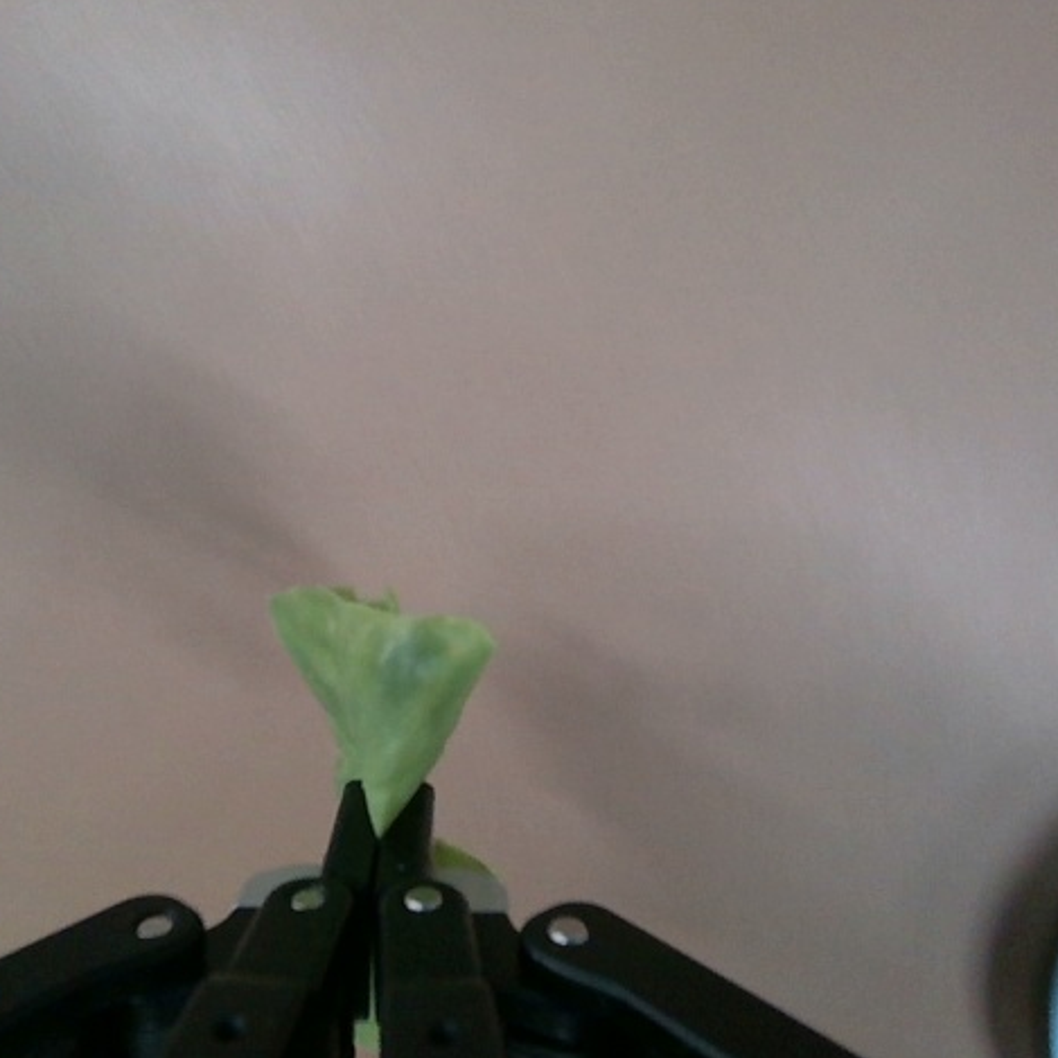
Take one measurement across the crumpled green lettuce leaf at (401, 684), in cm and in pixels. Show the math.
Actual size ≈ 3.1 cm
Endpoints: (328, 715), (493, 646)
Size in the image = sqrt((493 - 328)^2 + (715 - 646)^2) = 179 px
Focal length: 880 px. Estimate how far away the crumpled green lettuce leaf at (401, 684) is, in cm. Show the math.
Depth = focal length * actual size / size in the image = 880 * 3.1 / 179 = 15.2 cm
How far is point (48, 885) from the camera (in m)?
0.36
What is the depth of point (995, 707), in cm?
31.6
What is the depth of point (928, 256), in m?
0.29
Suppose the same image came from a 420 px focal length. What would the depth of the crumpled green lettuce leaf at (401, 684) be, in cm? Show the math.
Depth = focal length * actual size / size in the image = 420 * 3.1 / 179 = 7.3 cm
